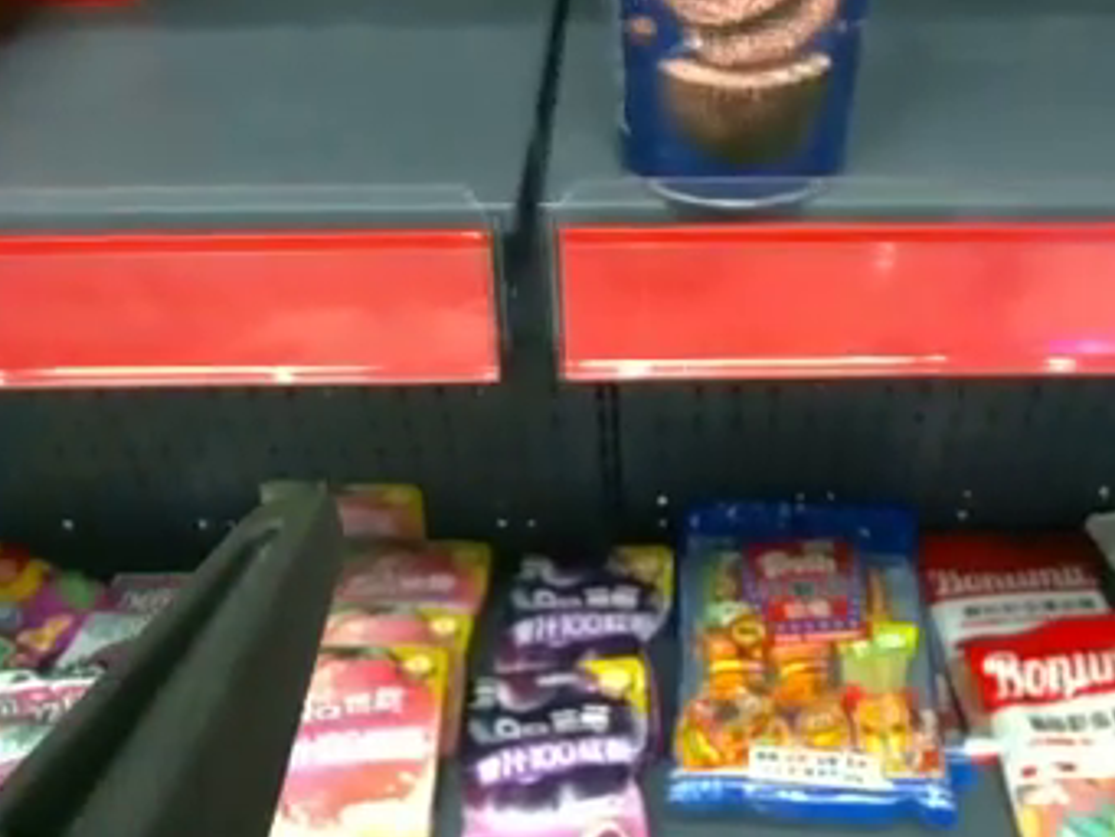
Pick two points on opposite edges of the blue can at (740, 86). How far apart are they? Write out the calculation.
True size ≈ 6.0 cm
Opposite edges: (622, 86), (855, 86)
Size in the image = 855 - 622 = 233 px
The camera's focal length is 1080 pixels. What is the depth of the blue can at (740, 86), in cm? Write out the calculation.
Distance = focal length * true size / size in the image = 1080 * 6.0 / 233 = 27.8 cm
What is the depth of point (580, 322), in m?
0.292
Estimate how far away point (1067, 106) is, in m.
0.330
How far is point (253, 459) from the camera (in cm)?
74.0
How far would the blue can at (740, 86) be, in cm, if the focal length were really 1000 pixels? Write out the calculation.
Distance = focal length * true size / size in the image = 1000 * 6.0 / 233 = 25.8 cm
